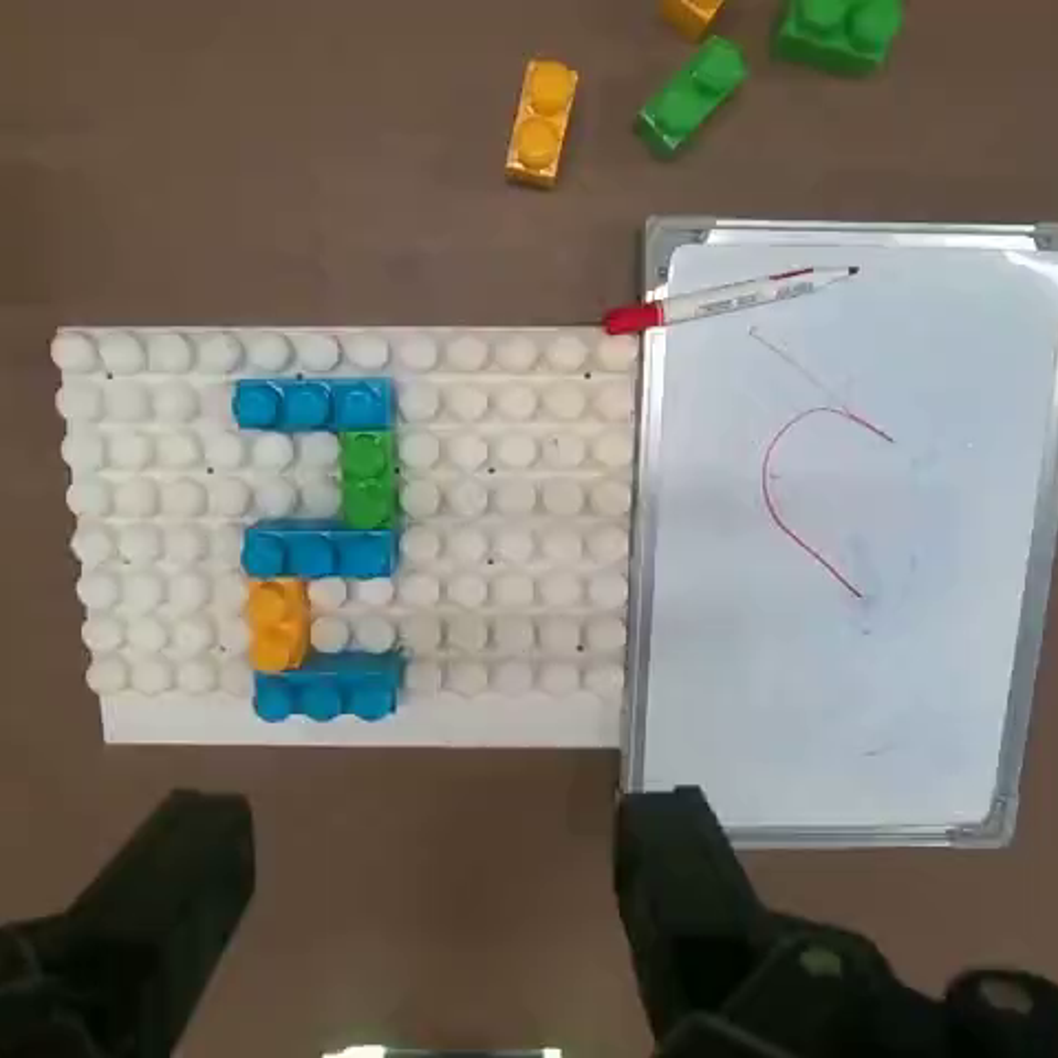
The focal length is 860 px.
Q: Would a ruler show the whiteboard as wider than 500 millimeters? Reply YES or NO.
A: NO
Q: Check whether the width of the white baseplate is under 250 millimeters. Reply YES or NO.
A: NO
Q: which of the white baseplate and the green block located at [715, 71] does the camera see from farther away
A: white baseplate
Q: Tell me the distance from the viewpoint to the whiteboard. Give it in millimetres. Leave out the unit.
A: 591
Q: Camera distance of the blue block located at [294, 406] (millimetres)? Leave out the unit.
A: 508
